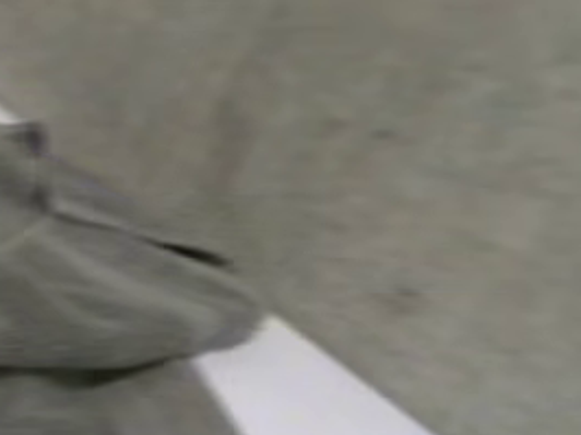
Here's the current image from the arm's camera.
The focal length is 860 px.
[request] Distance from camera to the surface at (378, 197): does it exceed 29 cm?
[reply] Yes.
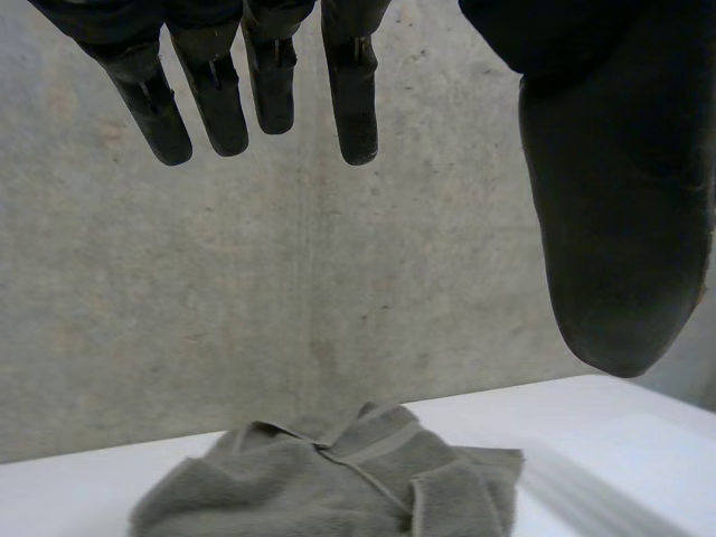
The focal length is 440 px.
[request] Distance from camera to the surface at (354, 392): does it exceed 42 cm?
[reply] Yes.
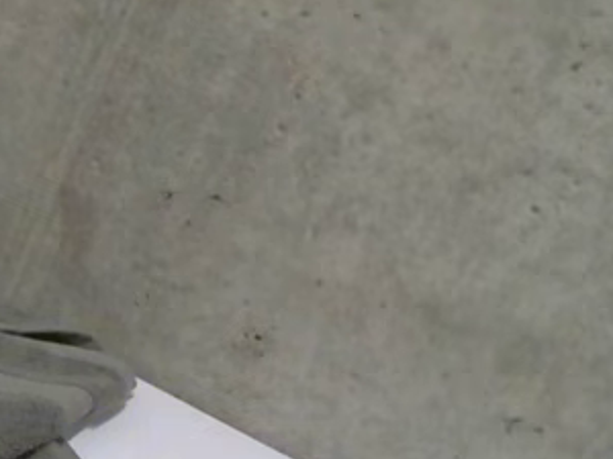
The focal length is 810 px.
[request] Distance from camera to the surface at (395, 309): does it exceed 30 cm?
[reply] Yes.
